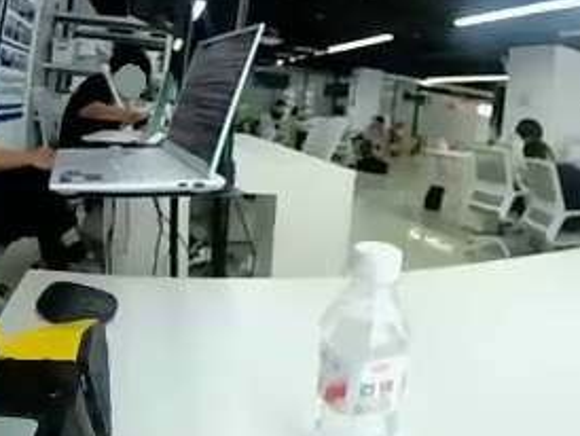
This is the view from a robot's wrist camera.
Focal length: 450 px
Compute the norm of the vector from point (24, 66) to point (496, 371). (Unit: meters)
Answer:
Approximately 4.4m.
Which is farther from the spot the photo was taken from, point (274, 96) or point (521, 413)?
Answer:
Point (274, 96) is the farther one.
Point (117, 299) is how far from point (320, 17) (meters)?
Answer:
I'd say 5.3m.
